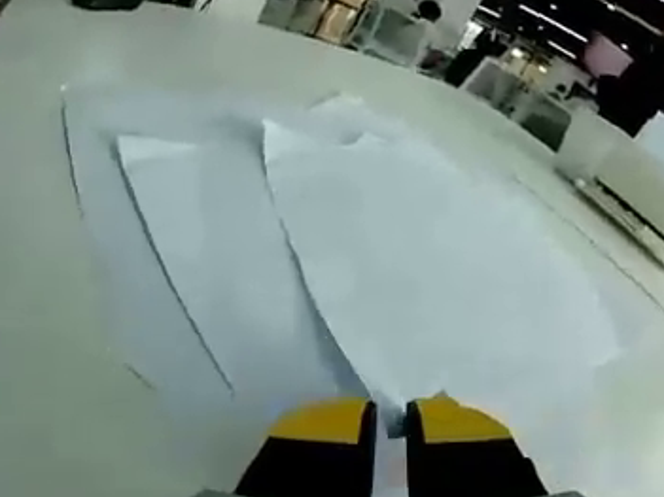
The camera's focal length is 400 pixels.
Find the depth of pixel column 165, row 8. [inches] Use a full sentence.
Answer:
The distance between the lens and pixel column 165, row 8 is 17.5 inches.
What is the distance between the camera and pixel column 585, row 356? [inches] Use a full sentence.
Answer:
Along the camera's viewing axis, pixel column 585, row 356 is 7.9 inches out.
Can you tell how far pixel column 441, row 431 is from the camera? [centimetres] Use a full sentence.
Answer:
Pixel column 441, row 431 has a depth from the camera of 8.7 centimetres.
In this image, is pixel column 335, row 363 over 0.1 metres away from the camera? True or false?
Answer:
true
